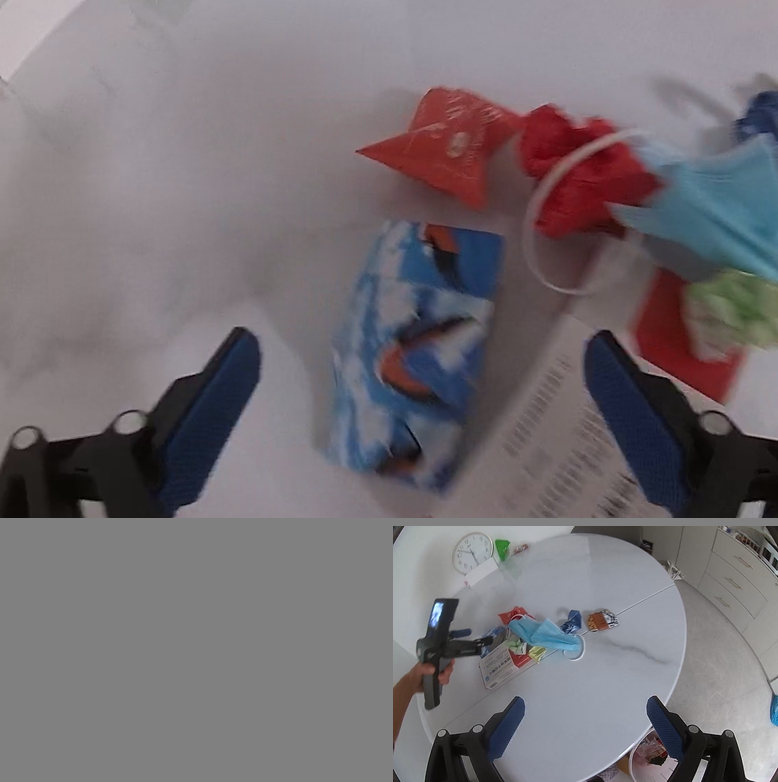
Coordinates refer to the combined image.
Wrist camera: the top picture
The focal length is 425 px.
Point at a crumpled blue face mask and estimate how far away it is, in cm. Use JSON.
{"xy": [738, 204], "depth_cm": 13.0}
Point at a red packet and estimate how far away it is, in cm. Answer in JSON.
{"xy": [442, 150], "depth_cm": 17.1}
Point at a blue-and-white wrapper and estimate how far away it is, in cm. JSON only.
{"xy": [415, 355], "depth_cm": 13.3}
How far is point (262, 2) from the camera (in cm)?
27.1
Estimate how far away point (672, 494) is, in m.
0.058
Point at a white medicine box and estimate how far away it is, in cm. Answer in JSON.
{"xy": [559, 451], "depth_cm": 12.3}
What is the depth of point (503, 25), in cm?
23.6
